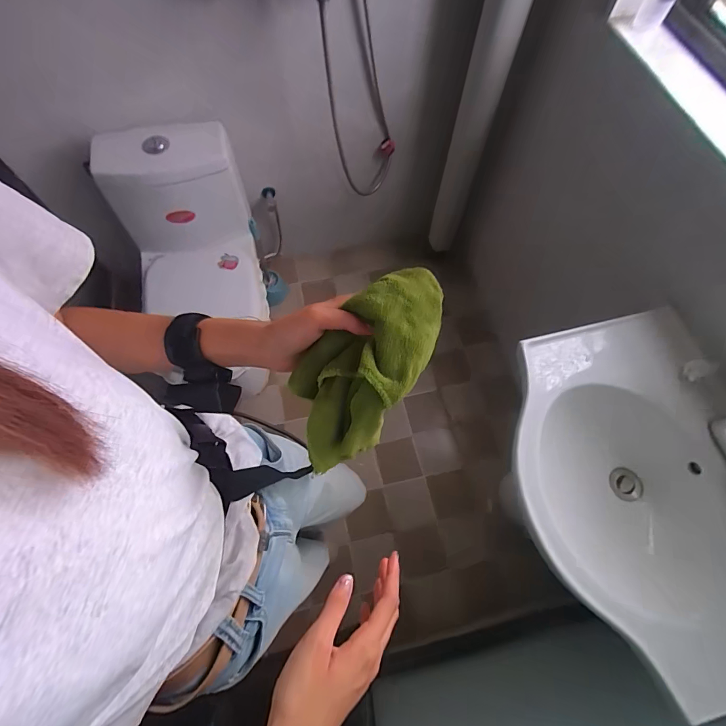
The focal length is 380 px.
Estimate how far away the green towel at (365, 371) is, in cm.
32.9
